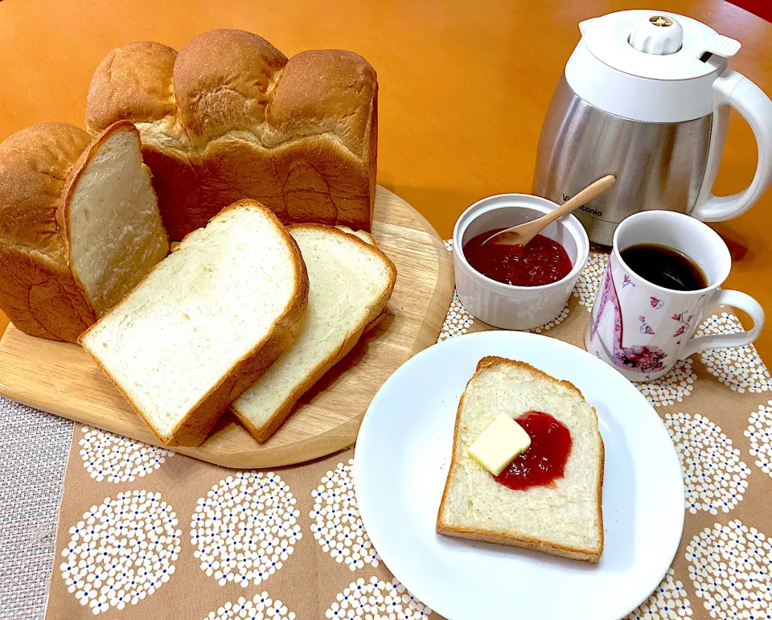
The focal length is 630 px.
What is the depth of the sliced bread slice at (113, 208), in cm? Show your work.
Opposite edges: (128, 122), (97, 318)
True size across the line of sight ≈ 15.7 cm
Size in pixels = √((128 − 97)² + (318 − 122)²) = 198 px
Distance = focal length × true size / size in pixels = 630 × 15.7 / 198 = 50.0 cm
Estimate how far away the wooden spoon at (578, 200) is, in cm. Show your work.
Opposite edges: (484, 243), (614, 176)
True size across the line of sight ≈ 12.0 cm
Size in pixels = √((614 − 484)² + (243 − 176)²) = 146 px
Distance = focal length × true size / size in pixels = 630 × 12.0 / 146 = 51.8 cm
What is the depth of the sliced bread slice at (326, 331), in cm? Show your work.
Opposite edges: (333, 228), (263, 442)
True size across the line of sight ≈ 18.1 cm
Size in pixels = √((333 − 263)² + (442 − 228)²) = 225 px
Distance = focal length × true size / size in pixels = 630 × 18.1 / 225 = 50.7 cm
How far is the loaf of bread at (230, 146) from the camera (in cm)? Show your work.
Opposite edges: (87, 130), (377, 130)
True size across the line of sight ≈ 23.3 cm
Size in pixels = 377 − 87 = 290 px
Distance = focal length × true size / size in pixels = 630 × 23.3 / 290 = 50.6 cm
